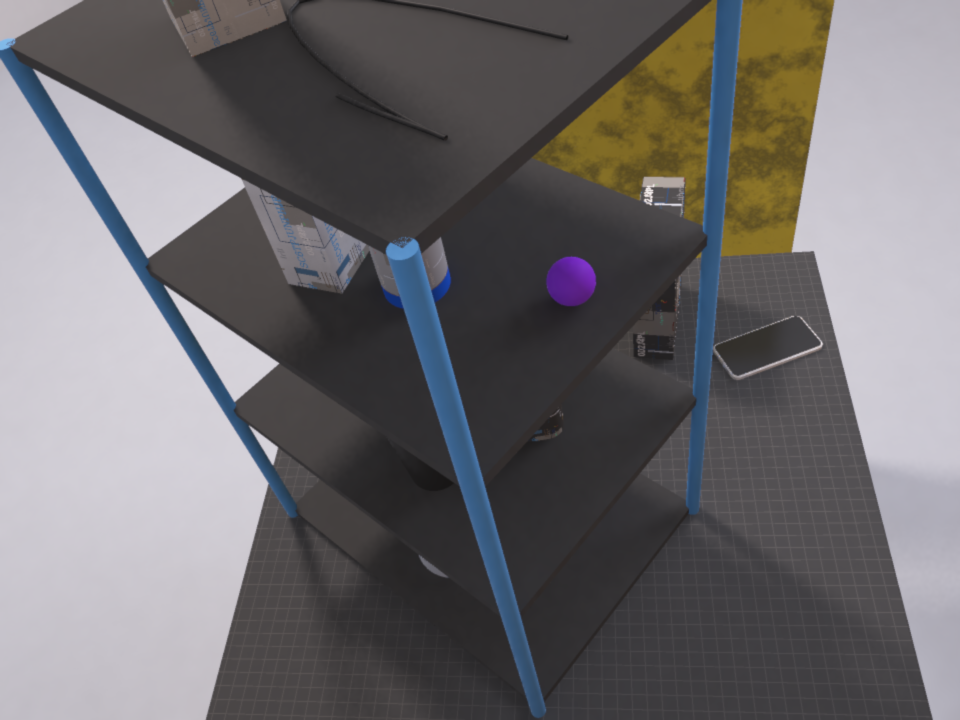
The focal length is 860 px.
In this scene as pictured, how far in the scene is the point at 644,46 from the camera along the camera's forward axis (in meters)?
0.527

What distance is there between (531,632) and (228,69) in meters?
0.712

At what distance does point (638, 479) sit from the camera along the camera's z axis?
112.3cm

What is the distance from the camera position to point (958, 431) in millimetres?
2023

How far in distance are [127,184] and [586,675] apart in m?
2.825

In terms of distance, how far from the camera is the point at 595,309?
0.701 metres

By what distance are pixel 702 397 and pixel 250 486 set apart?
158.6cm

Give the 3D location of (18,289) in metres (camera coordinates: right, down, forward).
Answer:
(-1.552, -0.237, 2.894)

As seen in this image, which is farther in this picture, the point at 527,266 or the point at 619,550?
the point at 619,550

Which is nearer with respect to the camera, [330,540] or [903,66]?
[330,540]

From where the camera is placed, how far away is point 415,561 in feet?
3.591

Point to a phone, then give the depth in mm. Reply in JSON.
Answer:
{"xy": [767, 347], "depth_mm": 1234}

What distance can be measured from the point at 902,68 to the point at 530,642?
273.1cm

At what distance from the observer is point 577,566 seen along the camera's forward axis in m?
1.057

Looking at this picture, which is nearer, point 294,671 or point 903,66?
point 294,671

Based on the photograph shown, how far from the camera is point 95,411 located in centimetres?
248.0

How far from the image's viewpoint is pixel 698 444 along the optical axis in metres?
0.973

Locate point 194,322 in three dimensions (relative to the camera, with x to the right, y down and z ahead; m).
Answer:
(-0.883, -0.116, 2.660)
